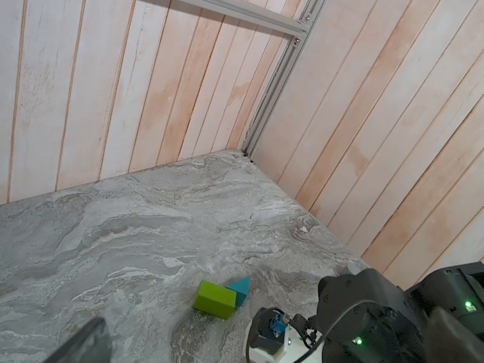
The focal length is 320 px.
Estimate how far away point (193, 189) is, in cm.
71.3
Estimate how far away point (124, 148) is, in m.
0.619
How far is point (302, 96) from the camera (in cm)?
91.2
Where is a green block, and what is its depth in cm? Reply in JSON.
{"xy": [214, 299], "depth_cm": 48.5}
